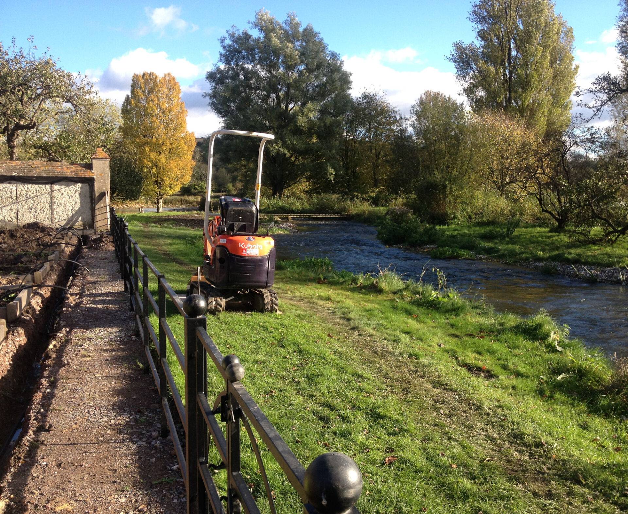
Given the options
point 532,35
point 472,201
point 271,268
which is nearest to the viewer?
point 271,268

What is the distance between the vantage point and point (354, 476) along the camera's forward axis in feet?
3.29

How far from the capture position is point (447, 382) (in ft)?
19.0

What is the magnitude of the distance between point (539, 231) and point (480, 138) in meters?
8.85

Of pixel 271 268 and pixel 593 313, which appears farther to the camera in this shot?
pixel 593 313

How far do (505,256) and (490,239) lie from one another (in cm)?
274

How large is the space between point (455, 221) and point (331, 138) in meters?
16.7

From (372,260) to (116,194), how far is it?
69.4ft

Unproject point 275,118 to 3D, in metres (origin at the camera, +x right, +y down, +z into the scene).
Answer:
(-2.76, -9.90, 36.47)

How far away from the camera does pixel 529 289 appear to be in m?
13.1

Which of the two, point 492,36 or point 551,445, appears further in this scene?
point 492,36

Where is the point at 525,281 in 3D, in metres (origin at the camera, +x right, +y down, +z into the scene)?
(5.87, 0.69, 14.22)

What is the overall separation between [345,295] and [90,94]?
63.9 ft

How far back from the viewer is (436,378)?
5926 mm

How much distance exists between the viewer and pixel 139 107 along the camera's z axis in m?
37.4

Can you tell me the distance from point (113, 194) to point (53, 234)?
1792cm

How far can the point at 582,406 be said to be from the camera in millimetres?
5539

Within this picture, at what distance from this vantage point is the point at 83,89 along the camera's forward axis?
940 inches

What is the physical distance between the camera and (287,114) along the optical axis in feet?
122

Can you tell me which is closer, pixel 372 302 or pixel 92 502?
pixel 92 502

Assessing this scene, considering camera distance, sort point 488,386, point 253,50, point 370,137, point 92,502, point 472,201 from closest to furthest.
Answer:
point 92,502, point 488,386, point 472,201, point 253,50, point 370,137

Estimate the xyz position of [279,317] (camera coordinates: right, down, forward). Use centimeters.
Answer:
(-54, 96, 814)

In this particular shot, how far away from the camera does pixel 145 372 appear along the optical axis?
5004mm
